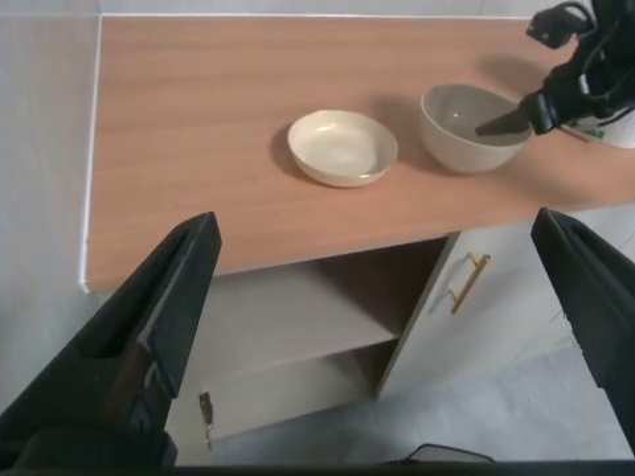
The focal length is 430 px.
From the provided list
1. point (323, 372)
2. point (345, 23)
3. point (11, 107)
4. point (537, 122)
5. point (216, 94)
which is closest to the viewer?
point (11, 107)

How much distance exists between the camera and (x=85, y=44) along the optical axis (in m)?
0.582

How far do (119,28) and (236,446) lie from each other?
912 millimetres

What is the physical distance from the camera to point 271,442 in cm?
106.7

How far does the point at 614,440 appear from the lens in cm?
118.0

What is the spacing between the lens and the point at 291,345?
795mm

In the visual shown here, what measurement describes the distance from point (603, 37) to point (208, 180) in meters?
0.454

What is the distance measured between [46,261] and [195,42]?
48.1 cm

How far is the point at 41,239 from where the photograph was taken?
33.7cm

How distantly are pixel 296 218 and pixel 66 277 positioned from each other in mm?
230

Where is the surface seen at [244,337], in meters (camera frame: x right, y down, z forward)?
(-0.131, 0.181, 0.788)

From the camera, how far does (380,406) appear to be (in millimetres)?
1153

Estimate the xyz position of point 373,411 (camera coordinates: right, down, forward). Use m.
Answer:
(0.151, 0.466, 1.141)

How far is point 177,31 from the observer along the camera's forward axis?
708 millimetres

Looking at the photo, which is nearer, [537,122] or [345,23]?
[537,122]

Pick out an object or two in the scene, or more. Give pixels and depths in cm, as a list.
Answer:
- saucer (343,146): 58.3 cm
- bowl (467,124): 60.1 cm

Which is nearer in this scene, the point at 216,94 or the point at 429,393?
the point at 216,94

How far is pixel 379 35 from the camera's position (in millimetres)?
803
